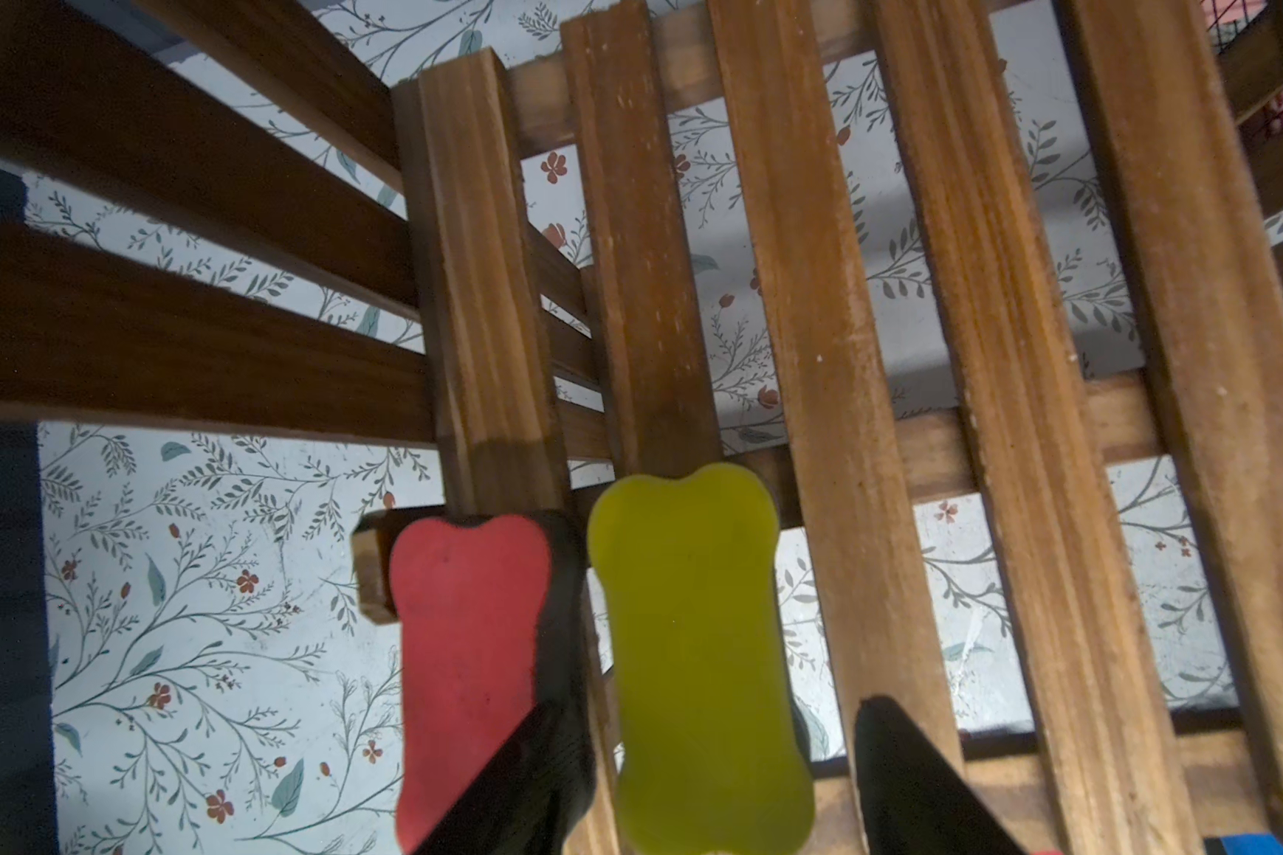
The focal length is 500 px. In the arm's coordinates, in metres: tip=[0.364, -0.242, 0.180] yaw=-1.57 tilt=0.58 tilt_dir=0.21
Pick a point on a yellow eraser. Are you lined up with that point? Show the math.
Yellow eraser: pixel (691, 612)
Going straight down, the gripper lands at: (708, 722)
Error right in the image ≈ -0.003 m
Error up in the image ≈ 0.020 m
Image right, in the arm's axes = (cos(yaw), sin(yaw)) = (cos(-1.57), sin(-1.57)) = (0.001, -1.000)
Image up, in the arm's axes = (-sin(yaw), cos(yaw)) = (1.000, 0.001)
Move = error right × image right + error up × image up = -0.003 × (0.001, -1.000) + 0.020 × (1.000, 0.001) = (0.020, 0.003) m
New position = tip + move = (0.364, -0.242) + (0.020, 0.003) = (0.384, -0.239) m
Distance to move = √(0.020² + 0.003²) = 0.02022 m
Lined up (within 0.02 m)? 0.02022 ≥ 0.02, so no
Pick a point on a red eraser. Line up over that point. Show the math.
Red eraser: pixel (460, 653)
Going straight down, the gripper lands at: (708, 722)
Error right in the image ≈ -0.052 m
Error up in the image ≈ 0.011 m
Image right, in the arm's axes = (cos(yaw), sin(yaw)) = (cos(-1.57), sin(-1.57)) = (0.001, -1.000)
Image up, in the arm's axes = (-sin(yaw), cos(yaw)) = (1.000, 0.001)
Move = error right × image right + error up × image up = -0.052 × (0.001, -1.000) + 0.011 × (1.000, 0.001) = (0.011, 0.052) m
New position = tip + move = (0.364, -0.242) + (0.011, 0.052) = (0.375, -0.190) m
Distance to move = √(0.011² + 0.052²) = 0.053 m
Lined up to begin with (within 0.02 m)? 0.053 ≥ 0.02, so no
